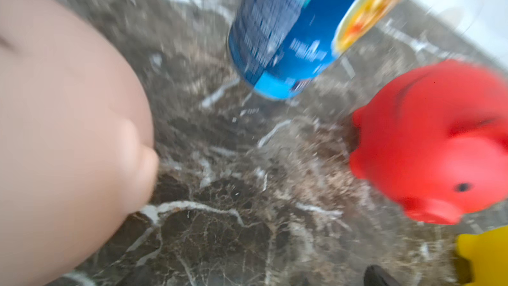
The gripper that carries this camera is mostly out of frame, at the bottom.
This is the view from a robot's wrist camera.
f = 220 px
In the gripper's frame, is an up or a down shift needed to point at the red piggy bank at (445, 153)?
To aim directly at the red piggy bank at (445, 153), the end effector must shift, in its own frame, up.
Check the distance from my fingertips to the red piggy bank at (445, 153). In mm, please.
137 millimeters.
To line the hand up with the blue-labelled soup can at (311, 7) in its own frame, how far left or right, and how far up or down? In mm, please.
The gripper should go 29 millimeters to the right and 102 millimeters up.
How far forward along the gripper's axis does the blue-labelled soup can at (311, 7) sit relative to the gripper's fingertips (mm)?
Approx. 72 millimeters.
